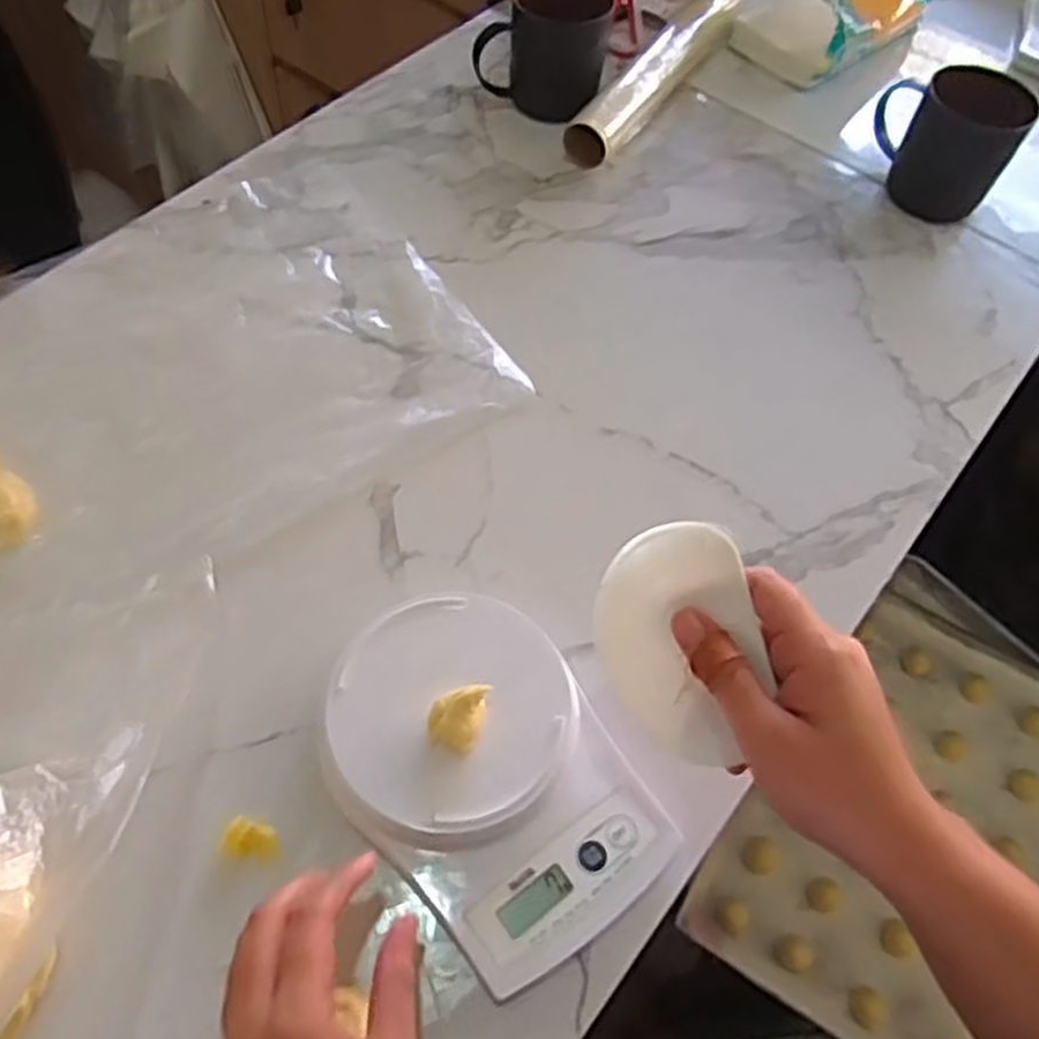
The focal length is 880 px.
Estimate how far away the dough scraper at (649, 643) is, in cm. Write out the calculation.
Opposite edges: (655, 527), (723, 769)
True span ≈ 10.7 cm
Span in the image = √((723 - 655)² + (769 - 527)²) = 251 px
Distance from the camera = focal length × true span / span in the image = 880 × 10.7 / 251 = 37.5 cm
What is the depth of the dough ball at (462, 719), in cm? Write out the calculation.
Opposite edges: (462, 686), (462, 755)
True span ≈ 3.5 cm
Span in the image = 755 - 686 = 69 px
Distance from the camera = focal length × true span / span in the image = 880 × 3.5 / 69 = 44.6 cm
